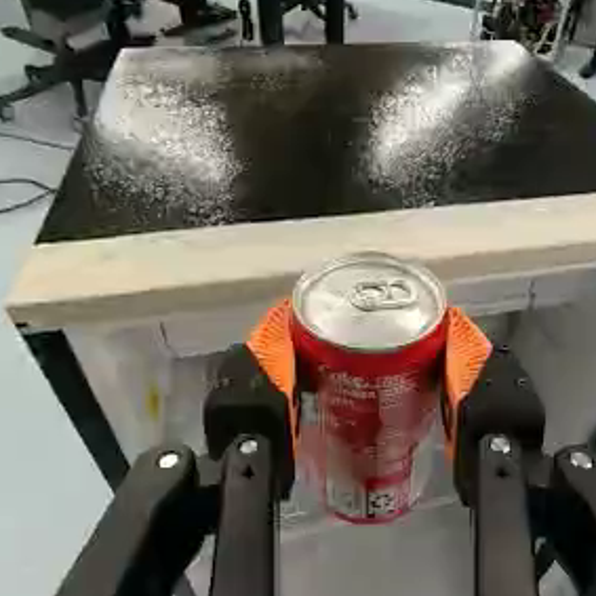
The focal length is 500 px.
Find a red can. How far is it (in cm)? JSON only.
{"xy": [369, 424], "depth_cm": 17.2}
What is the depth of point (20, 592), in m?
0.81
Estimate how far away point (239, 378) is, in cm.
14.6
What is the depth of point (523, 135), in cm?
43.1
